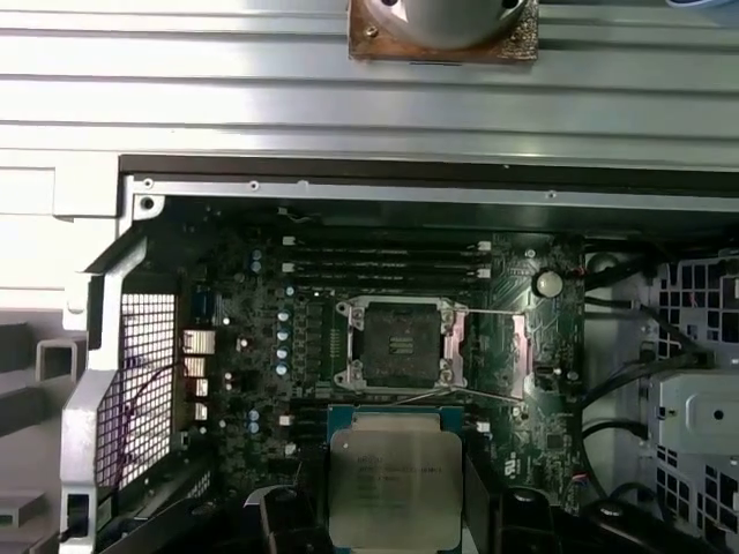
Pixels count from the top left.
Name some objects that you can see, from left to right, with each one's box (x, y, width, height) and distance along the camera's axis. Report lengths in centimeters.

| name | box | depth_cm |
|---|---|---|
| black cable | [113, 361, 67, 128] | 24.8 |
| green motherboard | [203, 222, 381, 284] | 35.3 |
| black RAM slot | [286, 257, 205, 14] | 35.7 |
| black RAM slot | [289, 268, 201, 18] | 35.7 |
| black RAM slot | [290, 397, 40, 20] | 35.2 |
| black RAM slot | [292, 419, 34, 17] | 35.2 |
| metal CPU socket | [334, 295, 132, 99] | 35.5 |
| copper heatsink | [349, 0, 190, 63] | 37.7 |
| black cable | [582, 419, 66, 22] | 36.4 |
| black cable | [584, 295, 117, 57] | 32.5 |
| black cable | [584, 234, 153, 57] | 36.3 |
| black cable | [610, 481, 64, 43] | 36.3 |

